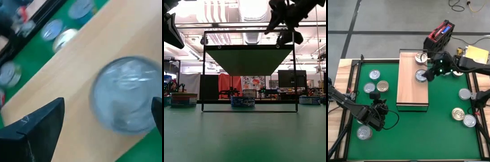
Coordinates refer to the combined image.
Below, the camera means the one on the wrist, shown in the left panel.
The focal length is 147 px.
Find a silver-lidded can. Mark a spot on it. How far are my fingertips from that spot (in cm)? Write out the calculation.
Where the fingertips would meet: at (111, 105), depth ≈ 10.9 cm
Silver-lidded can: at (131, 94), depth ≈ 15.3 cm
Forward = object depth - fingertip depth = 15.3 - 10.9 = 4.4 cm
Right of the fingertips ≈ 2.5 cm
Down from the fingertips ≈ -0.4 cm
Total distance = √(forward² + right² + down²) = √(4.4² + 2.5² + (-0.4)²) = 5.1 cm
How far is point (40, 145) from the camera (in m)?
0.07
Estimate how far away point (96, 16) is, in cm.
25.2
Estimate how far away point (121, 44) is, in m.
0.21
